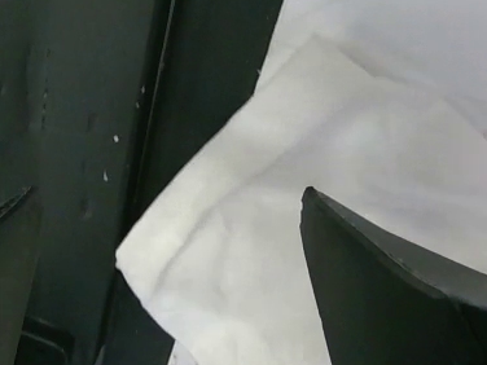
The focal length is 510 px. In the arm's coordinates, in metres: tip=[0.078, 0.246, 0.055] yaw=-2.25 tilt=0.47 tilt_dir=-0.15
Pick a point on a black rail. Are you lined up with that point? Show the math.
Black rail: pixel (75, 17)
Where the gripper would land: (203, 132)
Gap right in the image: about -0.046 m
Gap up in the image: about 0.043 m
Image right, in the arm's axes = (cos(yaw), sin(yaw)) = (cos(-2.25), sin(-2.25)) = (-0.628, -0.778)
Image up, in the arm's axes = (-sin(yaw), cos(yaw)) = (0.778, -0.628)
Move = gap right * image right + gap up * image up = -0.046 * (-0.628, -0.778) + 0.043 * (0.778, -0.628) = (0.062, 0.009) m
Goal = tip + move = (0.078, 0.246) + (0.062, 0.009) = (0.140, 0.255) m
Length of the move = sqrt(0.062^2 + 0.009^2) = 0.063 m
Lined up (within 0.02 m)? 0.063 >= 0.02, so no
